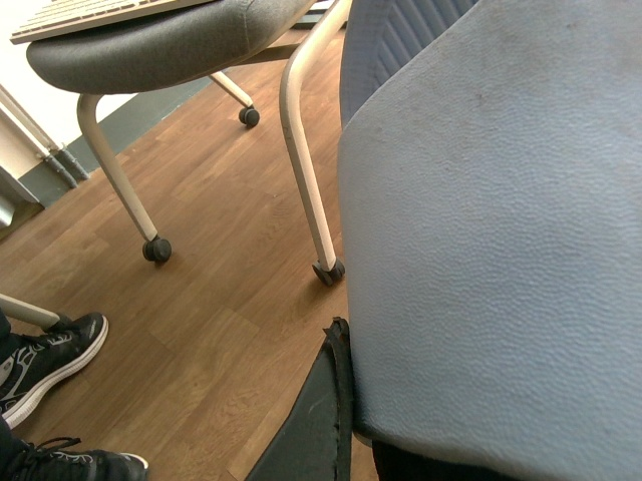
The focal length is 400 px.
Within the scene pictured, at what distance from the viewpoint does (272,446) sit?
0.06 m

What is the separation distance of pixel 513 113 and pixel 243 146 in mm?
1189

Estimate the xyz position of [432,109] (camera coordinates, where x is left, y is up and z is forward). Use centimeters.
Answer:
(-1.9, 2.4, 6.9)

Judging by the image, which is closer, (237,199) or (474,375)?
(474,375)

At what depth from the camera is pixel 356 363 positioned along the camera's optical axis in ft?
0.26

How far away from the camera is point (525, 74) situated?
0.199 ft

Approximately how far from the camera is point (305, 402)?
67mm

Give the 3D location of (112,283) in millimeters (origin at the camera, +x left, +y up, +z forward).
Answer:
(485, -86, 929)

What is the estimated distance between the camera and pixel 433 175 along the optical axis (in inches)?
2.64

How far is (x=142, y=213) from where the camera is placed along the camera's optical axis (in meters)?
0.81

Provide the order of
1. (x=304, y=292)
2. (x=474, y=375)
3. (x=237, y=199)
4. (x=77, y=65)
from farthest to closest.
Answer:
(x=237, y=199) → (x=304, y=292) → (x=77, y=65) → (x=474, y=375)

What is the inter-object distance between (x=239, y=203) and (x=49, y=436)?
60.0cm

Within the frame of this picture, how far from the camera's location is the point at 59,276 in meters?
1.01

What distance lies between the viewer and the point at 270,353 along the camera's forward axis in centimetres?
68.8

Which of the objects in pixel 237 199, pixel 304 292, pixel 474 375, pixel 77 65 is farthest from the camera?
pixel 237 199

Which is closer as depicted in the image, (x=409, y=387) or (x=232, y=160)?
(x=409, y=387)

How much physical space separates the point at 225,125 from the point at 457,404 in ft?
4.49

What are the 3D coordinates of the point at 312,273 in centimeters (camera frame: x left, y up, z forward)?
(1.6, -5.2, 77.7)

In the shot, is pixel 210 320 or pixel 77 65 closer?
pixel 77 65

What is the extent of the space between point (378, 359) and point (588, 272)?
0.04m

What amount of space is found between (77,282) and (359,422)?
1.07m

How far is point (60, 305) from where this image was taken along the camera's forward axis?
92.9cm

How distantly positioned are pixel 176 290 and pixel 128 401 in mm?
236
